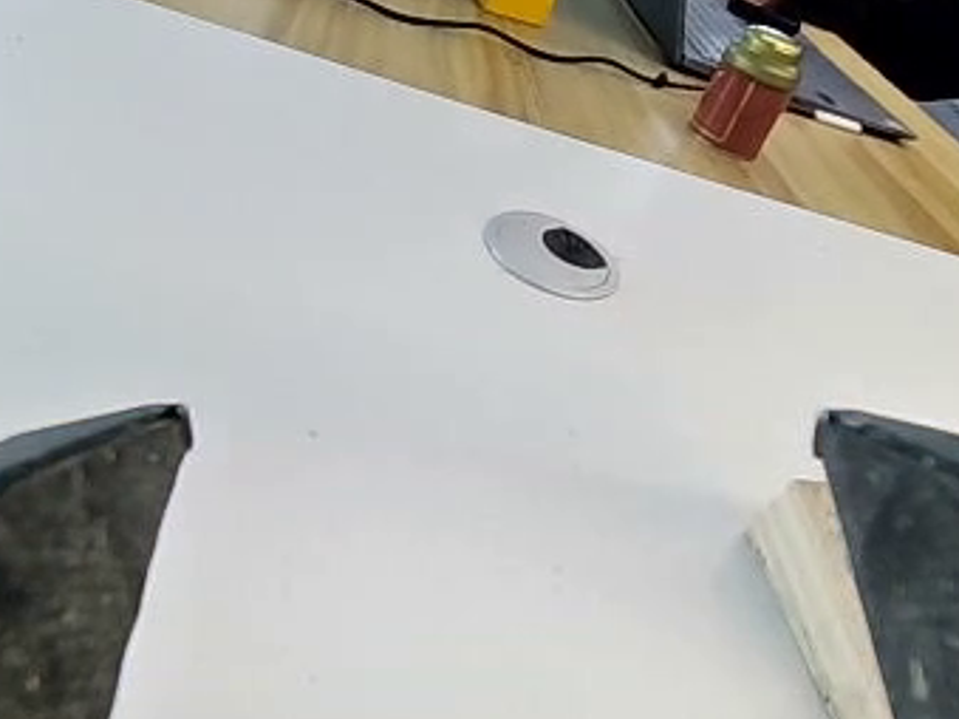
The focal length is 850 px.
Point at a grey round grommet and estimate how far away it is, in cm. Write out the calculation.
Pixel: (533, 247)
Endpoints: (488, 224), (614, 287)
Apparent size = √((614 - 488)² + (287 - 224)²) = 141 px
True size ≈ 5.6 cm
Depth = focal length · true size / apparent size = 850 · 5.6 / 141 = 33.8 cm
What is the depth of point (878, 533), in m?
0.083
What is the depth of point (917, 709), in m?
0.076
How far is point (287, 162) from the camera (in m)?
0.323
